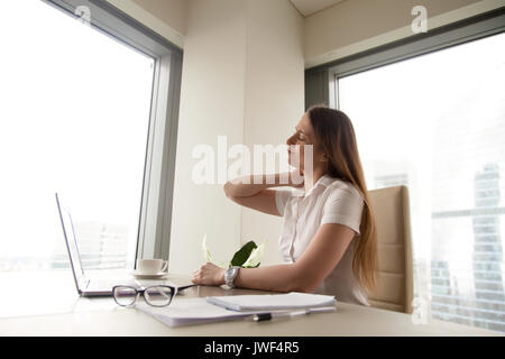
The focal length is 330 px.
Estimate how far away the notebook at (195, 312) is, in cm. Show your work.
Edges: (134, 306), (256, 311)
Physical size across the line of sight: about 17.9 cm
Size in pixels = sqrt((256 - 134)^2 + (311 - 306)^2) = 122 px
Depth = focal length * physical size / size in pixels = 330 * 17.9 / 122 = 48.4 cm
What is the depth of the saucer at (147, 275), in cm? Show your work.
Edges: (131, 275), (167, 275)
Physical size across the line of sight: about 11.2 cm
Size in pixels = 167 - 131 = 36 px
Depth = focal length * physical size / size in pixels = 330 * 11.2 / 36 = 102.7 cm
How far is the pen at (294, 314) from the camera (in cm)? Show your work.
Edges: (251, 318), (335, 310)
Physical size across the line of sight: about 13.0 cm
Size in pixels = sqrt((335 - 251)^2 + (318 - 310)^2) = 84 px
Depth = focal length * physical size / size in pixels = 330 * 13.0 / 84 = 51.1 cm
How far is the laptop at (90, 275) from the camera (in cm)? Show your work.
Edges: (57, 192), (82, 297)
Physical size across the line of sight: about 26.0 cm
Size in pixels = sqrt((82 - 57)^2 + (297 - 192)^2) = 108 px
Depth = focal length * physical size / size in pixels = 330 * 26.0 / 108 = 79.4 cm
